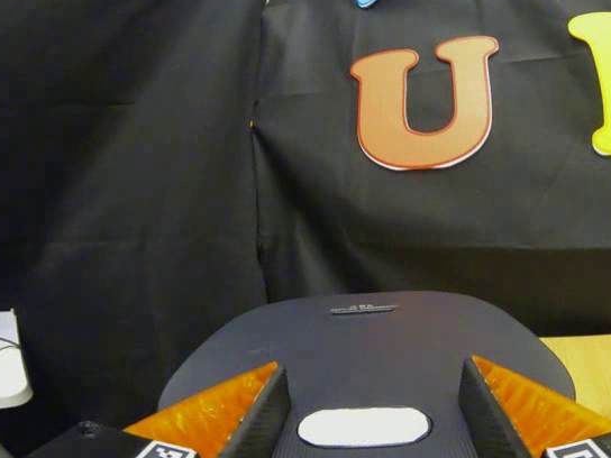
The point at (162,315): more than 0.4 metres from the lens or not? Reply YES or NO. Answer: YES
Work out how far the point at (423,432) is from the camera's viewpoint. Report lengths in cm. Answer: around 11 centimetres
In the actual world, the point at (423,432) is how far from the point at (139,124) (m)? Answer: around 0.80 metres
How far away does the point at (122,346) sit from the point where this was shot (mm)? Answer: around 688 millimetres
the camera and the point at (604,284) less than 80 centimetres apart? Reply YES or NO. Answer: YES
